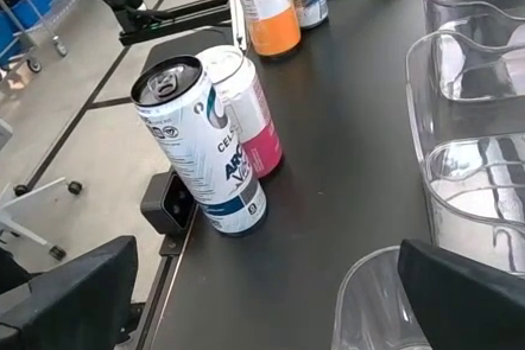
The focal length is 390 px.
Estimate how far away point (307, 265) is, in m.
0.312
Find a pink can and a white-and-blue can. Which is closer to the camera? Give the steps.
Pink can: at (255, 121), depth ≈ 33.8 cm
White-and-blue can: at (202, 145), depth ≈ 27.6 cm
Depths: 27.6 < 33.8
Answer: white-and-blue can
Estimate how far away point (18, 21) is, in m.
3.283
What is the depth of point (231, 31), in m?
0.634
